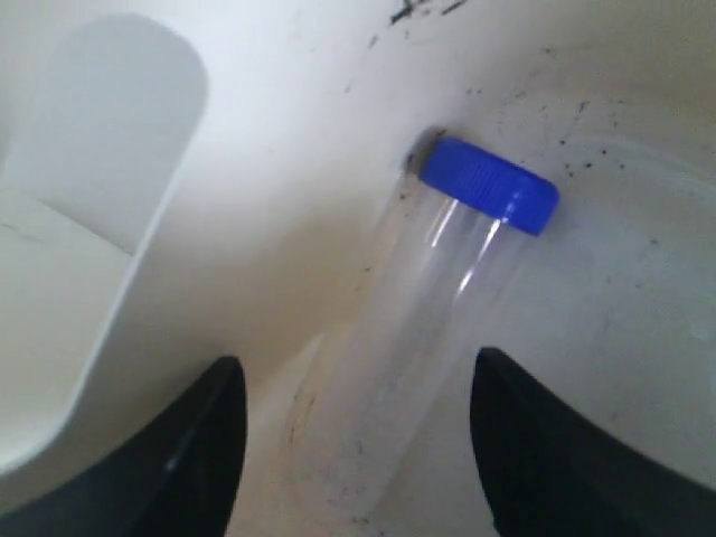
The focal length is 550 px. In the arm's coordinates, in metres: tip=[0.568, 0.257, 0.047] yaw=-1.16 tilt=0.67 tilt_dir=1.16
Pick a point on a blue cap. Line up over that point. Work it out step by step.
Blue cap: at (488, 184)
Going straight down, the gripper lands at: (429, 379)
Error right in the image ≈ 0.023 m
Error up in the image ≈ 0.050 m
Image right, in the arm's axes = (cos(yaw), sin(yaw)) = (cos(-1.16), sin(-1.16)) = (0.399, -0.917)
Image up, in the arm's axes = (-sin(yaw), cos(yaw)) = (0.917, 0.399)
Move = error right × image right + error up × image up = 0.023 × (0.399, -0.917) + 0.050 × (0.917, 0.399) = (0.055, -0.001) m
New position = tip + move = (0.568, 0.257) + (0.055, -0.001) = (0.623, 0.256) m
Length of the move = √(0.055² + (-0.001)²) = 0.055 m
Lined up before the move (within 0.02 m)? 0.055 ≥ 0.02, so no
